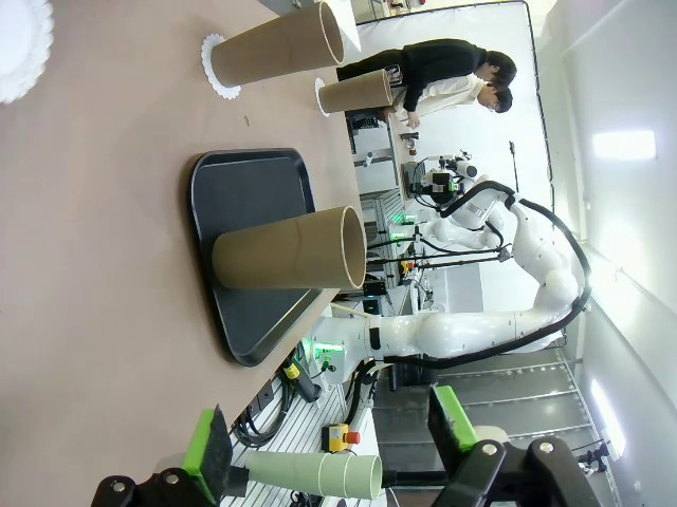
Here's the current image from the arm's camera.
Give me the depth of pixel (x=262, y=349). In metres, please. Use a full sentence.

The distance from the camera to pixel (x=262, y=349) is 0.5 m.

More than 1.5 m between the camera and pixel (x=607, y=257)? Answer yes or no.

Yes.

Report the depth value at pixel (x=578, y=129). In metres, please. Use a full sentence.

From the look of it, pixel (x=578, y=129) is 3.6 m from the camera.

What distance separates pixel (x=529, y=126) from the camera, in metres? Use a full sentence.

Along the camera's viewing axis, pixel (x=529, y=126) is 3.2 m out.

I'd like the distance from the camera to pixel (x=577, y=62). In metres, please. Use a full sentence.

Pixel (x=577, y=62) appears at a camera distance of 3.3 m.

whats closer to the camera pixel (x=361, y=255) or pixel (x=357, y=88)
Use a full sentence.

Of the two, pixel (x=361, y=255) and pixel (x=357, y=88), the one nearest the camera is pixel (x=361, y=255).

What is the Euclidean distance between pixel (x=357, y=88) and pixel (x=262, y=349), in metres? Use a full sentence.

The Euclidean distance from pixel (x=357, y=88) to pixel (x=262, y=349) measures 0.6 m.

